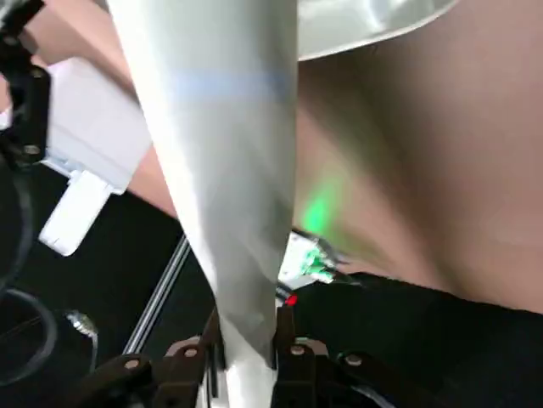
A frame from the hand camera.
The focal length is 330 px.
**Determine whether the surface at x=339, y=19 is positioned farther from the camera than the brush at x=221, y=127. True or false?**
true

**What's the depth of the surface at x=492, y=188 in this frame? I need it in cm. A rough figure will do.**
Maybe 30 cm.

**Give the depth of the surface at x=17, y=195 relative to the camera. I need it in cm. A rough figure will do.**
The surface at x=17, y=195 sits about 26 cm away.

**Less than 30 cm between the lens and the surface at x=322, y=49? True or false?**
true

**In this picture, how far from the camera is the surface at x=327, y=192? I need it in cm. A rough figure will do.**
It's 47 cm away.

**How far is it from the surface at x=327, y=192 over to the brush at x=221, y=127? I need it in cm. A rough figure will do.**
I'd say 38 cm.

